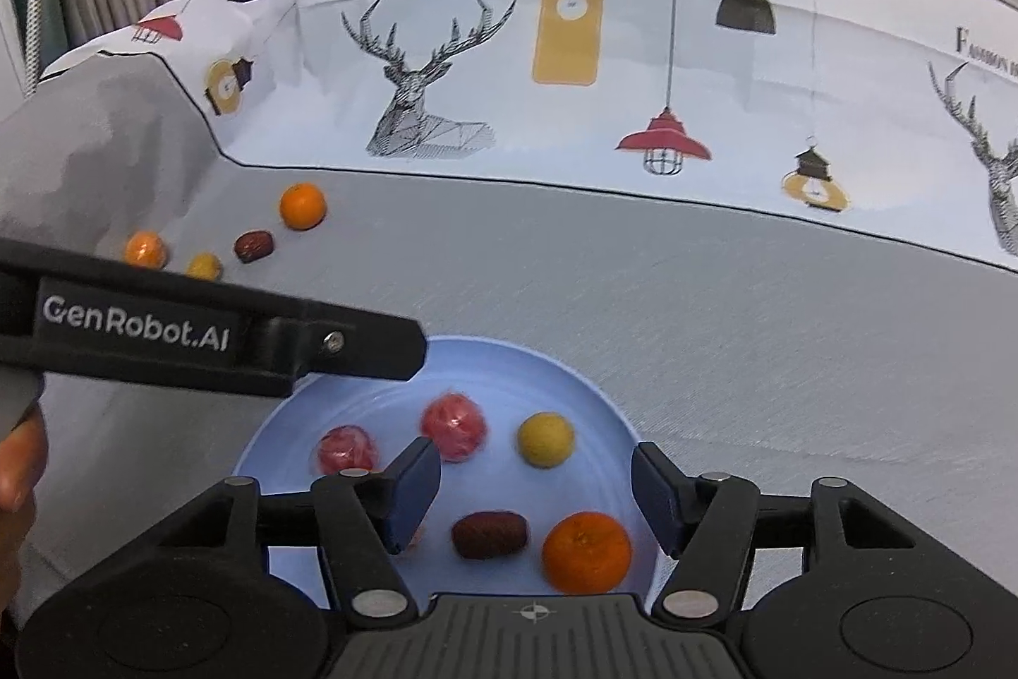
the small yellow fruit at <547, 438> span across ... 3 cm.
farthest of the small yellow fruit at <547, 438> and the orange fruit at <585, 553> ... The small yellow fruit.
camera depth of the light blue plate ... 27 cm.
